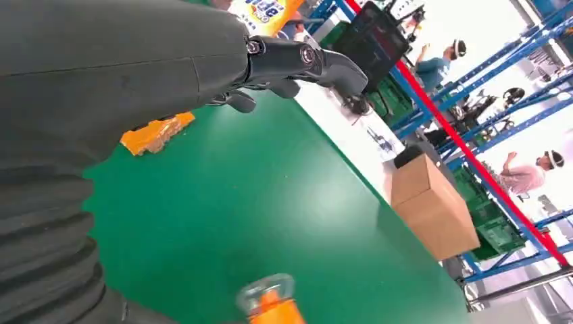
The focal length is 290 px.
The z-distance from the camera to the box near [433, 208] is 71 cm.
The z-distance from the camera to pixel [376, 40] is 177 cm.
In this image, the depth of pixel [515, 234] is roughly 225 cm.
